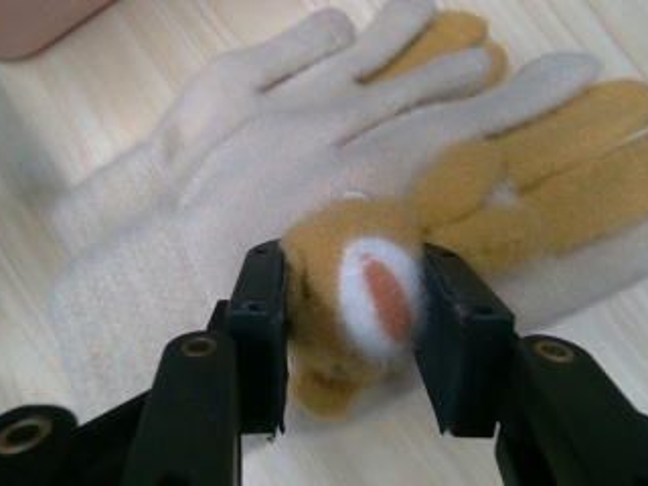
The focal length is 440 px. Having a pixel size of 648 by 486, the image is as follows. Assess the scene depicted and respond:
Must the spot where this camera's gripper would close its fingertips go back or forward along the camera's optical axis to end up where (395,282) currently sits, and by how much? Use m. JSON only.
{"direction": "back", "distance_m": 0.037}

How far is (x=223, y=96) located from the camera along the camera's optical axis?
0.483 ft

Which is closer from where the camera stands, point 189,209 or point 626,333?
point 189,209

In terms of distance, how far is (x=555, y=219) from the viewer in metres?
0.100

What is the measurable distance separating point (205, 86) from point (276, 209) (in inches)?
2.84

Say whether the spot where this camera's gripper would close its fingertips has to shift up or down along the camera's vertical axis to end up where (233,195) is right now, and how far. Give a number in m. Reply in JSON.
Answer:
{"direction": "up", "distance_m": 0.019}

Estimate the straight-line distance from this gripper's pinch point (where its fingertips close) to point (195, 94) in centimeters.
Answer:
8.7

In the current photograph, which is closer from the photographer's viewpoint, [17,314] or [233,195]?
[233,195]

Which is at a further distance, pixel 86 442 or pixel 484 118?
pixel 484 118

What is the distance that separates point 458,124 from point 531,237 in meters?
0.032

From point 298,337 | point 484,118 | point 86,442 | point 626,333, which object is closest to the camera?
point 86,442

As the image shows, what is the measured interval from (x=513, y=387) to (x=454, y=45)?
4.88 inches

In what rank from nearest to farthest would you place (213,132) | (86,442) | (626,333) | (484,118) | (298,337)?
(86,442), (298,337), (484,118), (213,132), (626,333)

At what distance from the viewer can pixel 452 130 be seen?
0.106m

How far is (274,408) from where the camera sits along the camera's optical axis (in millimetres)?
69

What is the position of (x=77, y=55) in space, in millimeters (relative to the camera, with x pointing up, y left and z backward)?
(91, 119, -207)

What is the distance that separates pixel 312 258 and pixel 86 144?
0.171 m

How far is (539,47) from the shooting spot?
0.669 ft

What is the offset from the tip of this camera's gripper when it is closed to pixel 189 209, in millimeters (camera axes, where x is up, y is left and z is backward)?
(16, 40, -5)

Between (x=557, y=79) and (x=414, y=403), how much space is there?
0.127m

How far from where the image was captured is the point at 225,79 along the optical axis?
0.148 m

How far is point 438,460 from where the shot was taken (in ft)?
0.578

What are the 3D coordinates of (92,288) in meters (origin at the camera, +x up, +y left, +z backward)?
(-0.013, 0.065, -0.120)

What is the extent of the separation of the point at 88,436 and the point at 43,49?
0.220 meters

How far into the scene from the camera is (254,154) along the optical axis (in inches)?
4.50

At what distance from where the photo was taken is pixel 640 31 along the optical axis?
0.205 meters

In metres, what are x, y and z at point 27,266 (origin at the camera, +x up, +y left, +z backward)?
(-0.010, 0.133, -0.191)
